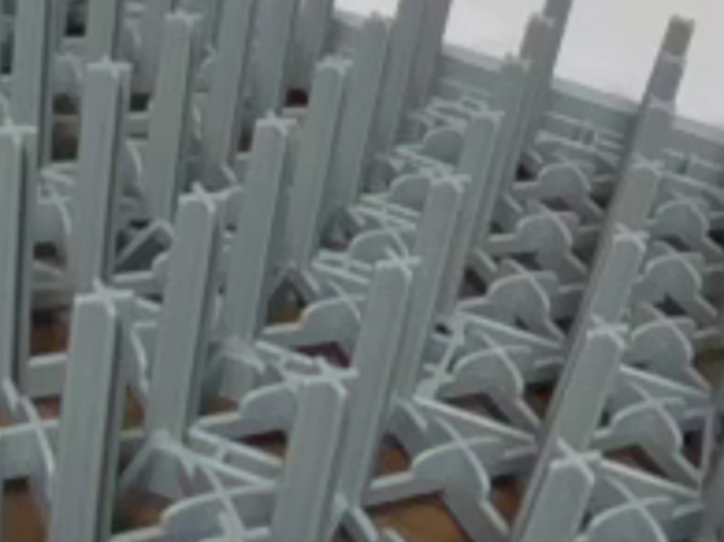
Find the real distance, not the image one, between the point at (116, 506) and the point at (16, 376). I need it in m. -> 0.054
Is the point at (603, 187) farther from the camera than the point at (9, 477)? (yes/no) -> yes
camera to the point at (246, 38) distance pls
I need it in m. -> 0.557
Which sits in front relative to the camera, the point at (116, 506) or the point at (336, 309)? -> point at (116, 506)
Where along the depth axis is the point at (287, 224), counting from the camera in m? -> 0.433
The point at (9, 477) from the point at (603, 187), distance in m? -> 0.302
How far back from the lens is the point at (16, 376) in m? -> 0.348
Estimate the real-world distance between the point at (336, 309) and the point at (246, 38). I need it in m. -> 0.198
